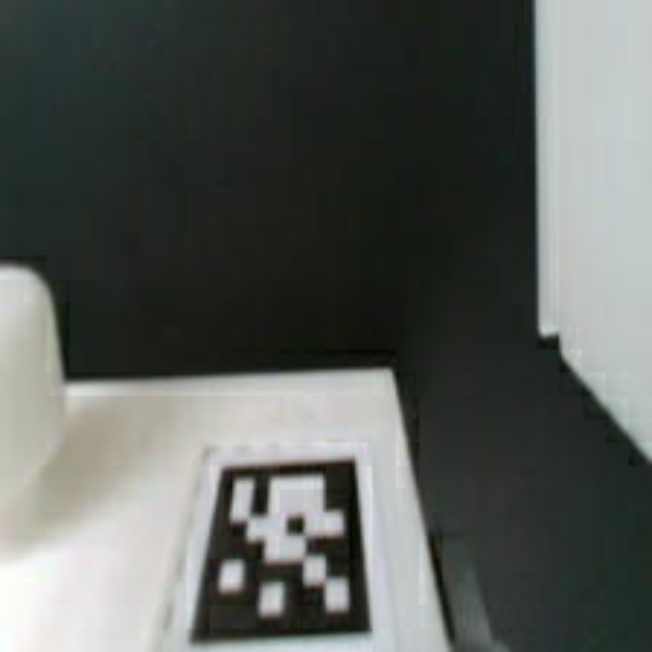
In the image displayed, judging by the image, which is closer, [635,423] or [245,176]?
[635,423]

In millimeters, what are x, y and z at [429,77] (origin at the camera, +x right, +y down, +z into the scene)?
(20, -28, 93)

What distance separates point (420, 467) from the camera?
106mm

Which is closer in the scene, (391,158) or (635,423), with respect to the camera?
(635,423)

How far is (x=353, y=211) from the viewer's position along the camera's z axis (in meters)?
0.10

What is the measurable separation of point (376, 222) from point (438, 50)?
2.3 cm

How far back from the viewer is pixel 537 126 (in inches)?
3.75

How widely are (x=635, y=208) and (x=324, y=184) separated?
2.14 inches

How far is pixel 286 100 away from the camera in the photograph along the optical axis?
0.09 meters

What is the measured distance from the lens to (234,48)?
9.1cm

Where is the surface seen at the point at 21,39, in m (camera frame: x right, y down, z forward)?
(-0.060, -0.031, 0.090)

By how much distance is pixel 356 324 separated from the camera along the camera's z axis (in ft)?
0.33

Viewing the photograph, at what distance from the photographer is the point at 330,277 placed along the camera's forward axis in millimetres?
99

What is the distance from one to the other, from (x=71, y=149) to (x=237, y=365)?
0.04 m

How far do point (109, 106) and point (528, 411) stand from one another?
9.7 cm

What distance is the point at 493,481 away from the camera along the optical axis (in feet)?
0.35

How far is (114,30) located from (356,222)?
5.2 cm

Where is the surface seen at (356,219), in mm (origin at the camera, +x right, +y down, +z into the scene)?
(5, -12, 97)

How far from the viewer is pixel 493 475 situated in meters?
0.11

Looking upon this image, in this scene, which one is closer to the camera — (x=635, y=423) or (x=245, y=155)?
(x=635, y=423)

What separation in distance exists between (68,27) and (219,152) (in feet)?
0.10
